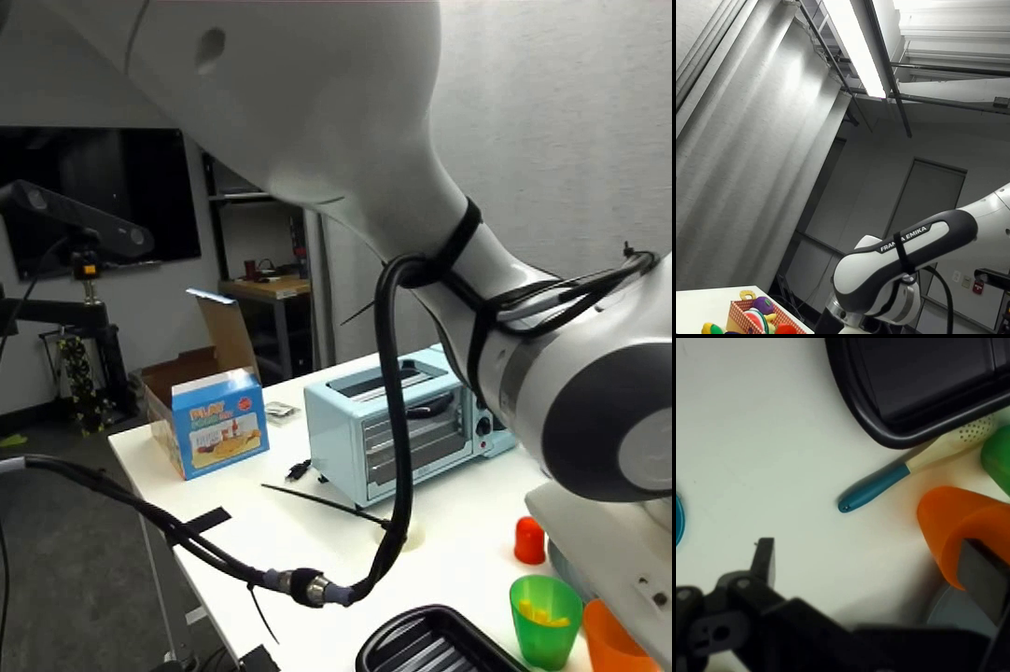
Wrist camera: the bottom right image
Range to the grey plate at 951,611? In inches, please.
That's 16.0 inches.
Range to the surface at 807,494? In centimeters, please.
32.2 centimeters from the camera.
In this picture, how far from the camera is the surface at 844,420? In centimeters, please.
Somewhere near 30.2 centimeters.
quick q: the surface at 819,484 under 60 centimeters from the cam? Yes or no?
yes
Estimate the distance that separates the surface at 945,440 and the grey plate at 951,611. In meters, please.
About 0.203 meters, straight-line.
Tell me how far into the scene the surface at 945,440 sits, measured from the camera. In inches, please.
About 12.4 inches.
